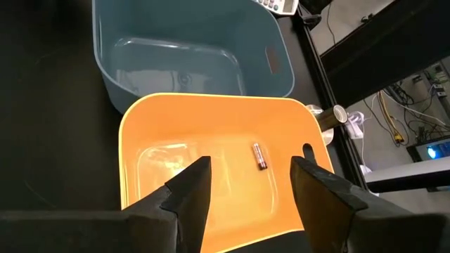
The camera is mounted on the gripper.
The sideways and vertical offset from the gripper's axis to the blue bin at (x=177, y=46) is 4.0 inches left and 1.9 inches up.
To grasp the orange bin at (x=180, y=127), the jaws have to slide left.
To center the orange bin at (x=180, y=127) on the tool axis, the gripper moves 3.2 inches left and 2.6 inches down.
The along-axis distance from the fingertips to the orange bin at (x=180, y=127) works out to 9.0 inches.
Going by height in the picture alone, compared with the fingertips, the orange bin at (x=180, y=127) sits higher.
